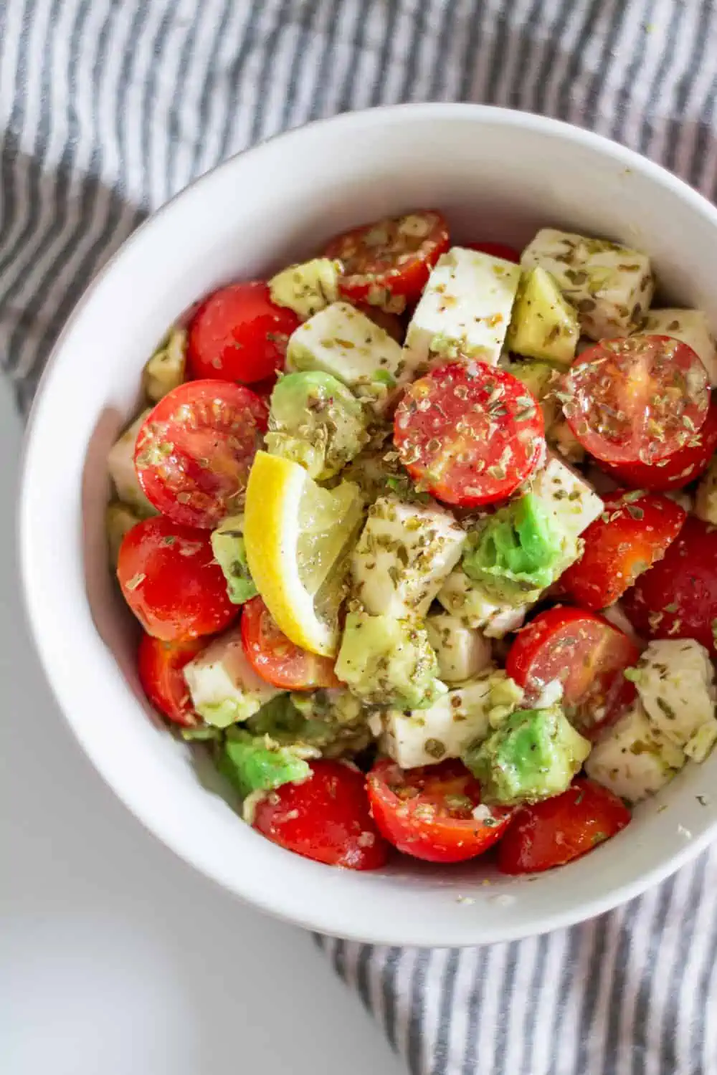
Q: depth from camera for the white cheese cube seen at 596,279
[cm] Round it. Reply in plain English.
A: Its depth is about 32 centimetres.
Q: Work out how far the avocado chunk seen at 528,757 is from the camera's viewpoint. [cm] Round it. Reply in plain English.
A: 31 centimetres.
Q: From the white cheese cube seen at 596,279, how far is the lemon wedge seen at 300,548 (cm)? Round it. Reply in plain English.
A: The distance is about 8 centimetres.
Q: how far between the point at 519,434 and the avocado chunk seen at 528,757
[cm] Round it. Reply in plain English.
A: ~6 centimetres
